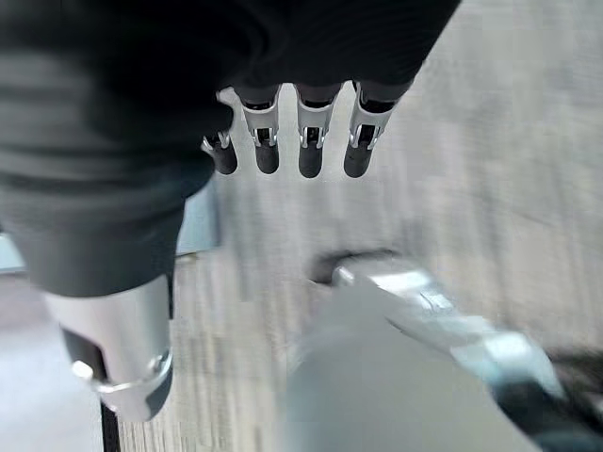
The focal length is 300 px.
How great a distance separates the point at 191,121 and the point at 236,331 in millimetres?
841

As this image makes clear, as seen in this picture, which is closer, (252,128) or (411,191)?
(252,128)

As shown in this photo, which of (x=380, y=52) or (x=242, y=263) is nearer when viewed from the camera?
(x=380, y=52)

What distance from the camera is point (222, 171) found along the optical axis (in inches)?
6.28

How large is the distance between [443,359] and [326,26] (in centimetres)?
23.0

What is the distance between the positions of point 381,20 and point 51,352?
47.81 inches

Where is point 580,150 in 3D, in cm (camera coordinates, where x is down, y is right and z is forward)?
(-15.8, 51.2, 51.6)

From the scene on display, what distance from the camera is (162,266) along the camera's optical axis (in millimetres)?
72

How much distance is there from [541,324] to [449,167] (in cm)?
33.5

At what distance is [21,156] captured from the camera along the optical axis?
0.049 metres

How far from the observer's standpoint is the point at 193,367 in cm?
92.1

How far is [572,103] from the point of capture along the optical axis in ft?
1.700

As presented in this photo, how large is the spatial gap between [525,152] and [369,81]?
625 mm

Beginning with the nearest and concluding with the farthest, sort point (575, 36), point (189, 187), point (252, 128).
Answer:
point (189, 187)
point (252, 128)
point (575, 36)

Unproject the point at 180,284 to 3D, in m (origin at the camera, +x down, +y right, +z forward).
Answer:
(0.138, -0.331, 0.930)

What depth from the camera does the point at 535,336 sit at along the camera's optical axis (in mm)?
549

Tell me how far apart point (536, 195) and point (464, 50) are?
31.1 centimetres

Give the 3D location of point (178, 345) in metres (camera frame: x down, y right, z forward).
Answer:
(0.330, -0.341, 0.945)

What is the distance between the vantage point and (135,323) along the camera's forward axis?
6.9 centimetres

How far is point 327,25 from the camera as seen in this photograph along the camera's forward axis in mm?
66

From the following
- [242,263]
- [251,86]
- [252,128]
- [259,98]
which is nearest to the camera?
[251,86]

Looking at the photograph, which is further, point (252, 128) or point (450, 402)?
point (450, 402)

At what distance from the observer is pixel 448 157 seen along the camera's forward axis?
60.2 cm
